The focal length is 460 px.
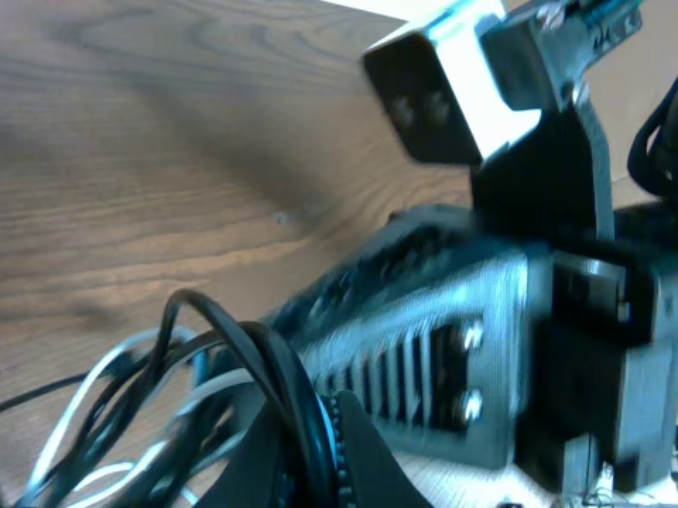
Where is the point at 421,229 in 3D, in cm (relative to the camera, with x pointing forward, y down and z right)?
(14.0, -0.7, 2.5)

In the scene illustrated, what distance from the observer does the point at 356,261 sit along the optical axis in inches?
5.40

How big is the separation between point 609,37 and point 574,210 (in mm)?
46

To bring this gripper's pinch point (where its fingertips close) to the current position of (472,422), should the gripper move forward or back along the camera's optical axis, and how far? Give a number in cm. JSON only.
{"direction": "forward", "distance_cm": 3.4}

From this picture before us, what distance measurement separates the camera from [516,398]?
0.130 meters

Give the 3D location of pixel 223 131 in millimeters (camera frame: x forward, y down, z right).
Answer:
(472, -127, -120)

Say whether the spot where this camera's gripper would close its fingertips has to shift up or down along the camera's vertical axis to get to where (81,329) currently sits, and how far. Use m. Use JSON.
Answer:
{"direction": "down", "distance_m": 0.022}

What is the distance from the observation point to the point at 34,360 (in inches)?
11.77

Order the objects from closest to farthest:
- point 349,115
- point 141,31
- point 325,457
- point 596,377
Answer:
1. point 325,457
2. point 596,377
3. point 141,31
4. point 349,115

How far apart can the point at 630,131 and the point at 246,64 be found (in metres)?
0.586

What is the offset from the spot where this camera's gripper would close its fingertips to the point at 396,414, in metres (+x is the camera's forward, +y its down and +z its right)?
(0.030, 0.010, 0.022)

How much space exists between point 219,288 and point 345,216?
201mm

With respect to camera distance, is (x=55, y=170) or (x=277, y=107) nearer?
(x=55, y=170)

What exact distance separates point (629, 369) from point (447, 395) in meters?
0.043

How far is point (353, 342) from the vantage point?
11.7cm

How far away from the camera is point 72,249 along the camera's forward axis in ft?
1.106

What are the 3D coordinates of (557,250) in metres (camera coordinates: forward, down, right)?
(0.126, -0.001, 0.058)

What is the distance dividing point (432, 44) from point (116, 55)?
40.1cm

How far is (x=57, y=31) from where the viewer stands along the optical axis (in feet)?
1.250

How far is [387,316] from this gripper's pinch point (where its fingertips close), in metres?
0.034

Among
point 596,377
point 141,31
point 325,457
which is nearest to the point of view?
point 325,457

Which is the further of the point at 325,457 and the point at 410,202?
the point at 410,202

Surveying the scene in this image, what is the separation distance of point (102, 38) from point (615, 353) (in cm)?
46.7

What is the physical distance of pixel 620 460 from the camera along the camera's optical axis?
11.6cm

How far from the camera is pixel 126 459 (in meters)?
0.306

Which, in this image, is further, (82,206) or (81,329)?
(82,206)

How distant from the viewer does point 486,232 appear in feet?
0.433
